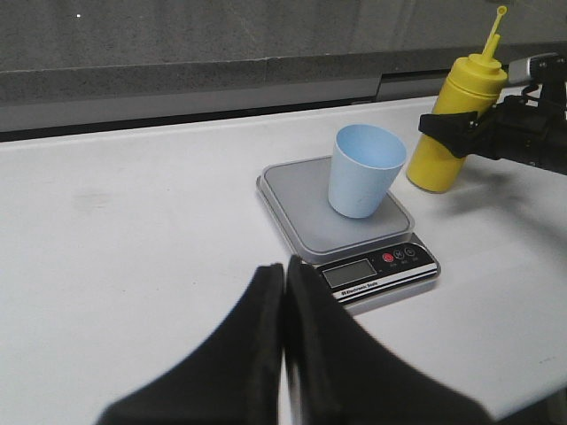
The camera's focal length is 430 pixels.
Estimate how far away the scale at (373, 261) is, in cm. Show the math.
Actual size: about 20.7 cm
Edge pixels: (288, 163), (409, 296)
Apparent size = sqrt((409 - 288)^2 + (296 - 163)^2) = 180 px
Depth = focal length * actual size / apparent size = 430 * 20.7 / 180 = 49.5 cm
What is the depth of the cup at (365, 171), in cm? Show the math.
Actual size: about 10.0 cm
Edge pixels: (355, 217), (375, 127)
Apparent size = sqrt((375 - 355)^2 + (217 - 127)^2) = 92 px
Depth = focal length * actual size / apparent size = 430 * 10.0 / 92 = 46.7 cm
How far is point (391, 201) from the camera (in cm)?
50.9
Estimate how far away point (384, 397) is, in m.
0.061
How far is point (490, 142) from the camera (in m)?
0.480
